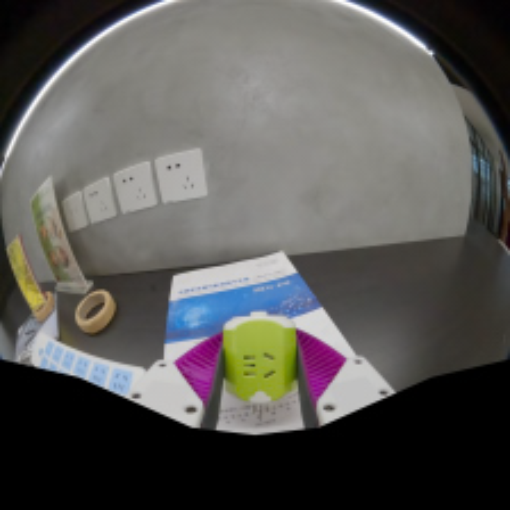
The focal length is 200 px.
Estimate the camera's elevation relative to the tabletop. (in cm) 22.2 centimetres
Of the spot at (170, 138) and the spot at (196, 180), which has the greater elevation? the spot at (170, 138)
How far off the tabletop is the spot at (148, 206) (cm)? 14.6 centimetres
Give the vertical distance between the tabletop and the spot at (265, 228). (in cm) 6.7 centimetres
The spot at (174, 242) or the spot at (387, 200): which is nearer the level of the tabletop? the spot at (174, 242)
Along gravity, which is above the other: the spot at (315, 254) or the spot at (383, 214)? the spot at (383, 214)
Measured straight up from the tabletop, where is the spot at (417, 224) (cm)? 4.9 centimetres
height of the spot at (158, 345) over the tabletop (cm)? 0.0 centimetres
